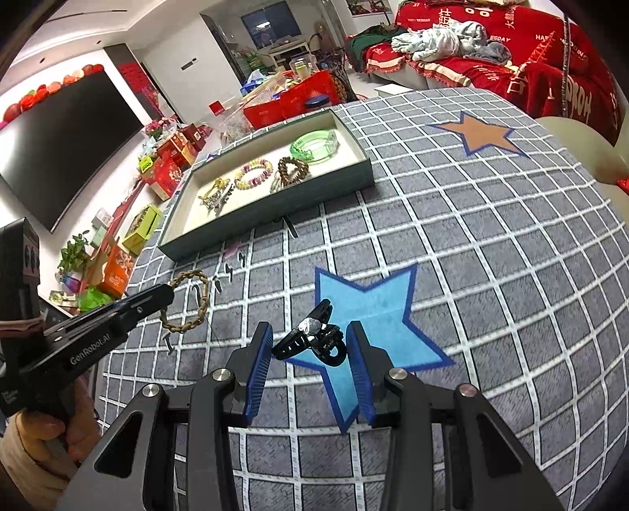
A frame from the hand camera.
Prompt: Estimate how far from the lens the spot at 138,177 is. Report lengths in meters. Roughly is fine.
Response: 1.87

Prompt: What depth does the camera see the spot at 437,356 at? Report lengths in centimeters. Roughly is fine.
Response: 14

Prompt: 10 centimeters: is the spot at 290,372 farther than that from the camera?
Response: Yes

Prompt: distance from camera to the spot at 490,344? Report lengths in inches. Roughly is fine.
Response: 5

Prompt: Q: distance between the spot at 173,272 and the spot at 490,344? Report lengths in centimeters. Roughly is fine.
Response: 36

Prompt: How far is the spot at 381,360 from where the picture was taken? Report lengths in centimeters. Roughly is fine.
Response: 8

